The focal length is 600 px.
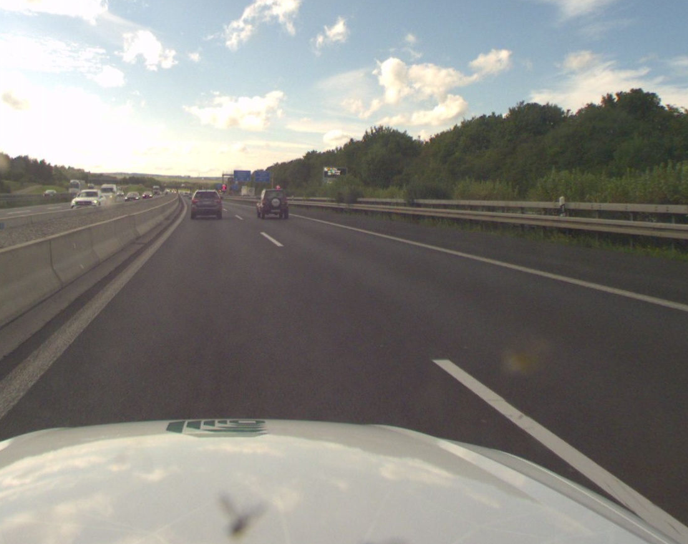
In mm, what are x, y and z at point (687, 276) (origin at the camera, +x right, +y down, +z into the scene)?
(5462, -27, 11725)

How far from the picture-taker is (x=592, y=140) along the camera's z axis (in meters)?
64.6

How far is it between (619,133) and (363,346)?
6471 centimetres

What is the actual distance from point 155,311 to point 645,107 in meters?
69.3

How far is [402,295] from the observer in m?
9.43

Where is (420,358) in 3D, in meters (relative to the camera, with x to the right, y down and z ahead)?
(0.60, 0.74, 5.90)

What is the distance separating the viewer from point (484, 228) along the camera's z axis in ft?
81.6

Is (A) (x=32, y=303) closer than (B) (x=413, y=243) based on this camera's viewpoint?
Yes

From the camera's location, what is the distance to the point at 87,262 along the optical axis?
1152cm

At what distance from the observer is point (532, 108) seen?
253ft

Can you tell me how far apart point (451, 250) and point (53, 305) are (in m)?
10.2

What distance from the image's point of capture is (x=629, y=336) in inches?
275

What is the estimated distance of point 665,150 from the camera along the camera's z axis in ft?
207

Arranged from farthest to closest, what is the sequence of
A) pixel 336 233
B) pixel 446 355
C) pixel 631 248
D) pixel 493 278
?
pixel 336 233
pixel 631 248
pixel 493 278
pixel 446 355

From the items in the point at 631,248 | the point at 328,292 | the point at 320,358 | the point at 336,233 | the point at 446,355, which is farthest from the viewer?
the point at 336,233

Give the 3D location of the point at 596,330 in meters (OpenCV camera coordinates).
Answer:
(2.56, 0.55, 7.40)

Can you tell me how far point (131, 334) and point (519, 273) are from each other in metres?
7.59

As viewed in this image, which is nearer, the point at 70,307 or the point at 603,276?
the point at 70,307

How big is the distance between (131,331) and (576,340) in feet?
15.1

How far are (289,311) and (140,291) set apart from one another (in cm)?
279

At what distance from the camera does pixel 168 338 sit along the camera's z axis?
20.8 ft

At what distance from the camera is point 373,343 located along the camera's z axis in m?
6.40

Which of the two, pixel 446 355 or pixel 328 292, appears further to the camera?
pixel 328 292
